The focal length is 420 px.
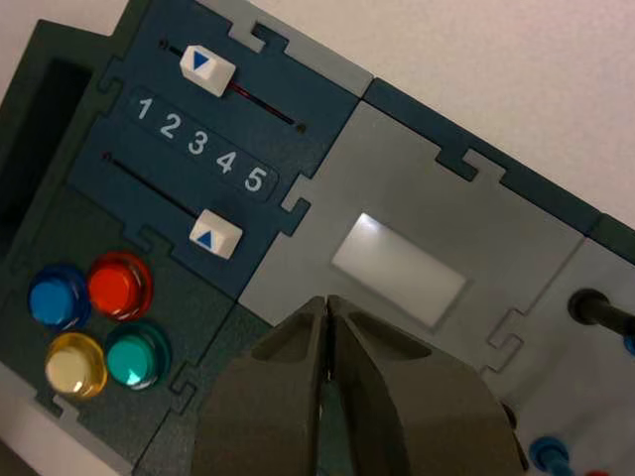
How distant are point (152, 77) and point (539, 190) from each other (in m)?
0.164

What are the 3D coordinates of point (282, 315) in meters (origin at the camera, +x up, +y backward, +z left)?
(-0.033, -0.181, 0.015)

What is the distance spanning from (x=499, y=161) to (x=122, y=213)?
0.527 ft

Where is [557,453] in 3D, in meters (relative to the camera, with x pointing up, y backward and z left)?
(-0.084, -0.166, -0.093)

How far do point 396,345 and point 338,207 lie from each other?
85 millimetres

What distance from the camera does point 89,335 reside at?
0.197 meters

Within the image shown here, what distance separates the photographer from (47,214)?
0.639 feet

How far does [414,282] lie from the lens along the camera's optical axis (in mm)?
172

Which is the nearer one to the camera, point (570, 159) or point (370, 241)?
point (370, 241)

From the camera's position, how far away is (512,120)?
0.239 metres

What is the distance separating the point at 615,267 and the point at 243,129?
153 millimetres

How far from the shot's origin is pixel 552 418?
0.549 ft

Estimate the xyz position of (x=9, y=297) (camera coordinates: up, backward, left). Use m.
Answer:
(-0.029, -0.203, 0.153)

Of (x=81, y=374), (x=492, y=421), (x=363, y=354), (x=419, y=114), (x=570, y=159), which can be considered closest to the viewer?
(x=492, y=421)

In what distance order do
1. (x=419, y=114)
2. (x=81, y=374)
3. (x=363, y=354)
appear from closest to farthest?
(x=363, y=354), (x=419, y=114), (x=81, y=374)

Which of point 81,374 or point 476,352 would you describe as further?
point 81,374

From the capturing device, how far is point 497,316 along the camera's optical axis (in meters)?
0.167

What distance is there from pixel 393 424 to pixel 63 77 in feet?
0.703

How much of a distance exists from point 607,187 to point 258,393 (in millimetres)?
239

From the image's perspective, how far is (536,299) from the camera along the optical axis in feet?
0.539

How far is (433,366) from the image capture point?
0.085 metres

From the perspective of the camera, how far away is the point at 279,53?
6.70 inches

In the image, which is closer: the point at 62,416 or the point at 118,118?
the point at 118,118
